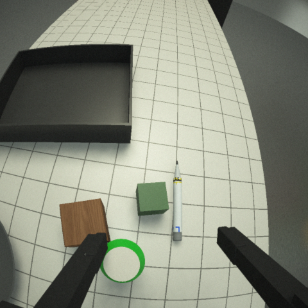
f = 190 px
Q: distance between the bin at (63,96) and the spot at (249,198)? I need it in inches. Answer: 15.6
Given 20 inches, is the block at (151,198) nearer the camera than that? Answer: Yes.
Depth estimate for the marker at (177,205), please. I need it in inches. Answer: 10.7
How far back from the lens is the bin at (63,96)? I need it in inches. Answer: 13.5
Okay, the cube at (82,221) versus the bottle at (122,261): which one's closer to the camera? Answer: bottle
